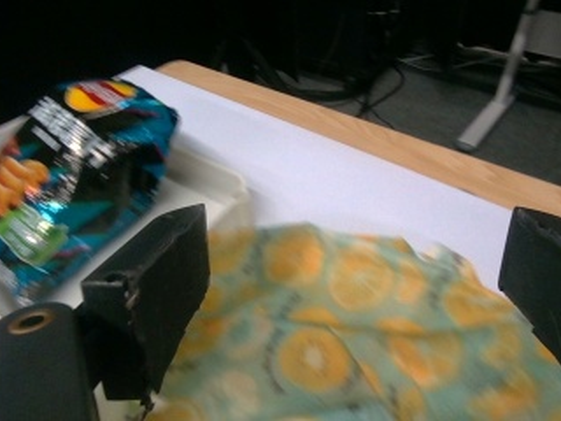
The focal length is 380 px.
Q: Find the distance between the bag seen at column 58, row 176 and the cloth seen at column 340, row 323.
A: around 25.1 cm
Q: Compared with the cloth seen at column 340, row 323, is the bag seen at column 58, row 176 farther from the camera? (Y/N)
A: Y
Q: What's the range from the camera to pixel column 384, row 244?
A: around 27.5 cm
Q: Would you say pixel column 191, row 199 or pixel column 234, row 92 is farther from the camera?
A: pixel column 234, row 92
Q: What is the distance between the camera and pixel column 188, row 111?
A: around 53.2 cm
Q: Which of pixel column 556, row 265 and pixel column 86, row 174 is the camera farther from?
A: pixel column 86, row 174
